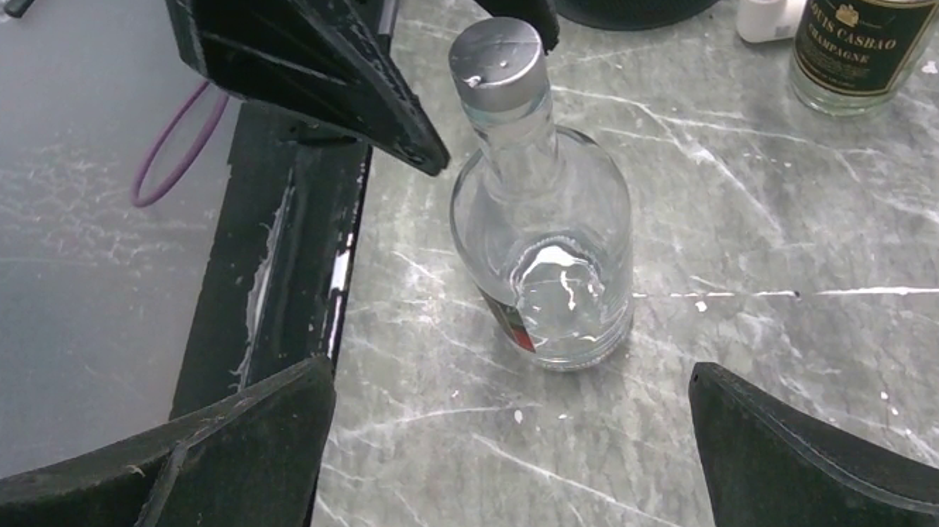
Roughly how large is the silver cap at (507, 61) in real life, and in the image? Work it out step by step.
Real size ~ 3.1 cm
Opposite edges: (453, 75), (544, 53)
Size in the image = sqrt((544 - 453)**2 + (75 - 53)**2) = 94 px
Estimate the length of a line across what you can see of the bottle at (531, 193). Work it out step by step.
Real size ~ 8.1 cm
Opposite edges: (453, 196), (627, 190)
Size in the image = sqrt((627 - 453)**2 + (196 - 190)**2) = 174 px
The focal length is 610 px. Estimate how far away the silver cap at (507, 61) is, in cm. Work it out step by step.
Depth = focal length * real size / size in the image = 610 * 3.1 / 94 = 20.1 cm
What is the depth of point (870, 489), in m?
0.073
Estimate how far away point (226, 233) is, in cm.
49.0
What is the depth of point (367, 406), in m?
0.422
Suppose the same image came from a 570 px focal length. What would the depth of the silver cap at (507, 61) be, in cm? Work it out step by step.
Depth = focal length * real size / size in the image = 570 * 3.1 / 94 = 18.8 cm
